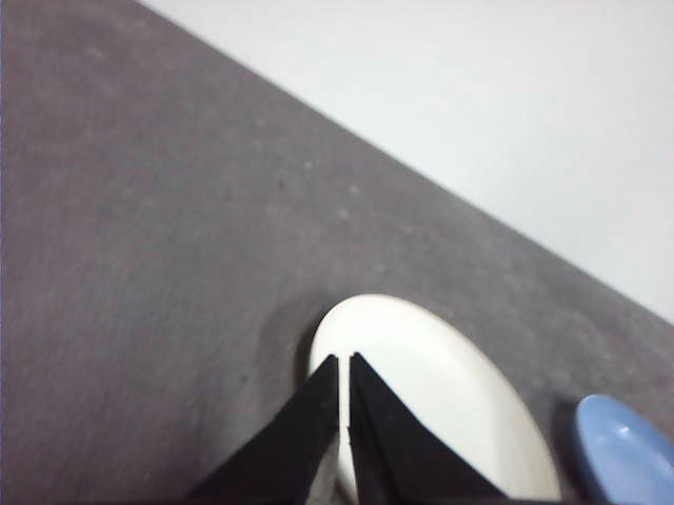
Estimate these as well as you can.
Q: In the gripper's frame, where vertically is the white plate at (442, 389) compared with the gripper's line of pointing?
A: 16.6 cm down
Q: how far is the white plate at (442, 389) in front of gripper along the direction its pointing
A: 21.7 cm
Q: left or right of the gripper, the white plate at (442, 389)?
A: Right
